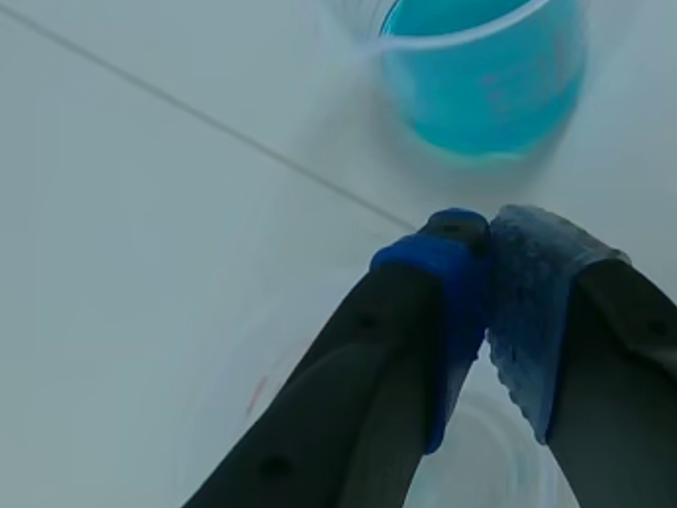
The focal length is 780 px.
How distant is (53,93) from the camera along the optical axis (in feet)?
1.255

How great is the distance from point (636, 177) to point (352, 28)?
0.113m

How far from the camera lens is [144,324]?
320 mm

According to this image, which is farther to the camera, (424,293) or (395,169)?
(395,169)

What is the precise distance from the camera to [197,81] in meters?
0.353

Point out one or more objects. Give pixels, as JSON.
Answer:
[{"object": "blue beaker", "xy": [477, 28]}, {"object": "empty beaker", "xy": [462, 507]}]

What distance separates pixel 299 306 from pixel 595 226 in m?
0.114

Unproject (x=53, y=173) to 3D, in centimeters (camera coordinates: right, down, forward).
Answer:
(-12.9, -3.7, 36.5)

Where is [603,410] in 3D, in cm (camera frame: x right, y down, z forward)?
(3.3, 2.0, 9.5)

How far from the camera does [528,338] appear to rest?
11.7cm

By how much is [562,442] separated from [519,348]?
17 mm

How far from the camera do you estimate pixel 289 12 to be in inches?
13.66

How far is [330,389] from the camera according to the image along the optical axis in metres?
0.082

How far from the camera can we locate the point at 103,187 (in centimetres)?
35.2

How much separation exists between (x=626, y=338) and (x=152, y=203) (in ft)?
0.907

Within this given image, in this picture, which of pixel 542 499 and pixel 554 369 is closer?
pixel 554 369

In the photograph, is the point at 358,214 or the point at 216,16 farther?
the point at 216,16

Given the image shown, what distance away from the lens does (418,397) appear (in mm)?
102
